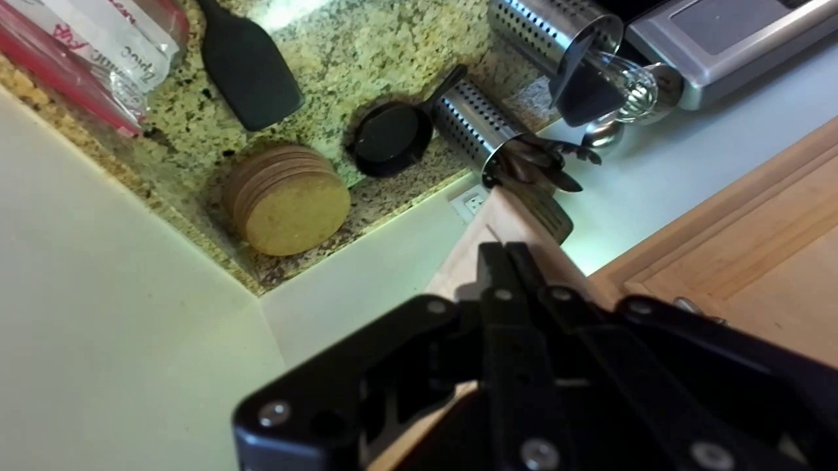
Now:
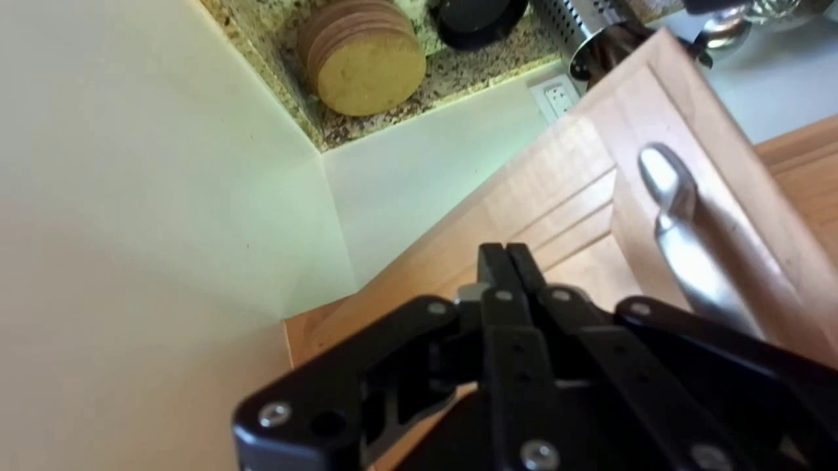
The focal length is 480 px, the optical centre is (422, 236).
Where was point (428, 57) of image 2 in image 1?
[351, 189]
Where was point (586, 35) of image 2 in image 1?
[490, 150]
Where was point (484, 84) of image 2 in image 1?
[408, 204]
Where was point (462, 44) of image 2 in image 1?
[381, 172]
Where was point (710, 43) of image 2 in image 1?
[594, 143]
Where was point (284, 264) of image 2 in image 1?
hidden
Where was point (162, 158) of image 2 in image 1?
[85, 356]
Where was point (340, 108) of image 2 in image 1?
[272, 250]
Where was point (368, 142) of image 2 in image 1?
[304, 277]
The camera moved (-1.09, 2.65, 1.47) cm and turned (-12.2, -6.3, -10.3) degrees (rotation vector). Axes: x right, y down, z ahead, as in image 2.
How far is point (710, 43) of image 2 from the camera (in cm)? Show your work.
Match in image 1: (594, 143)
Lens distortion: small
Corrected for the turn = (594, 143) rotated by (12.2, 6.3, 10.3) degrees = (695, 65)
Shift in y = 65 - 43 = 22 px
Pixels from centre = 65 - 236 = -171 px
Depth = (focal length * move down - pixels from centre * move ahead) / shift = (480 * 2.65 - (-171) * 1.47) / 22 = (1272 - (-251.37)) / 22 = 1523.37 / 22 = 69.2 cm
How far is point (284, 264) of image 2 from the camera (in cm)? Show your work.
Match in image 1: hidden, so can't triangulate
Depth by eye ~ 50.6 cm
